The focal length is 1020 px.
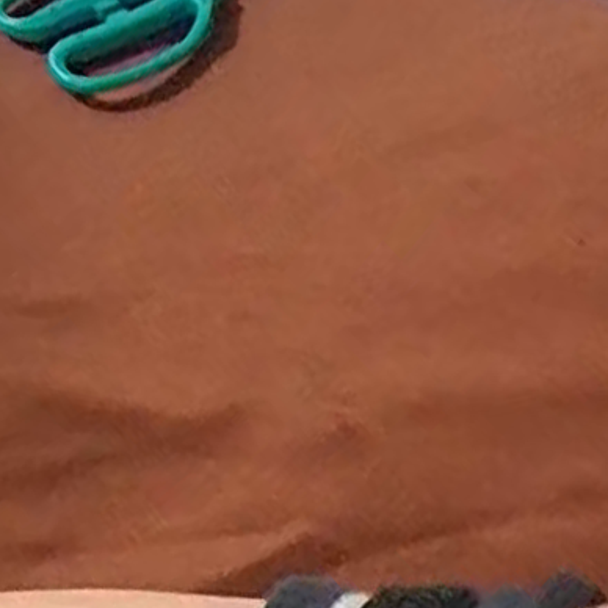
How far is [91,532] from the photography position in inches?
10.83

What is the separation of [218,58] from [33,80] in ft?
0.236

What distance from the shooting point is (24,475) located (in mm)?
286

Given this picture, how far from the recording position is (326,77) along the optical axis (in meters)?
0.394

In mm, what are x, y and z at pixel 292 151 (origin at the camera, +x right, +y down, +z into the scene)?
(-4, -55, 370)

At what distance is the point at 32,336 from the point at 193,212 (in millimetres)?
71

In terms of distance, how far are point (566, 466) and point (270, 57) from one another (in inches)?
7.92

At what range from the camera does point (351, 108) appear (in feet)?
1.267

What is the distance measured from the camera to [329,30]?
41.5 centimetres

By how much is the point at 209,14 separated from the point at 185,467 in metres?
0.210

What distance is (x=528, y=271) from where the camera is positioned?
0.334m

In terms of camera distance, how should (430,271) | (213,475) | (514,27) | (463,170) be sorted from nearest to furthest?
(213,475) → (430,271) → (463,170) → (514,27)

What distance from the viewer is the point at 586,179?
14.35 inches

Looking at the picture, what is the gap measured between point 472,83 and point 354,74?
0.155 ft

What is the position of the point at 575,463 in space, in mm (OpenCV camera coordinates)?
(76, 44, 286)

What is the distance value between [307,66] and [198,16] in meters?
0.053

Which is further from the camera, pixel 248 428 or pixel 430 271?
pixel 430 271

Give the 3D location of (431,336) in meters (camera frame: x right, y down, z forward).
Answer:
(0.039, 0.010, 0.316)

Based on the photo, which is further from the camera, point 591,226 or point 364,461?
point 591,226

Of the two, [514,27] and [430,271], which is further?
[514,27]

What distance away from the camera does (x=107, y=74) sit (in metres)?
0.391

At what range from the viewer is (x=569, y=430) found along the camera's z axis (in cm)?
29.3

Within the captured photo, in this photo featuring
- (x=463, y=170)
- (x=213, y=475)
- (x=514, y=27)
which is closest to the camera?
(x=213, y=475)
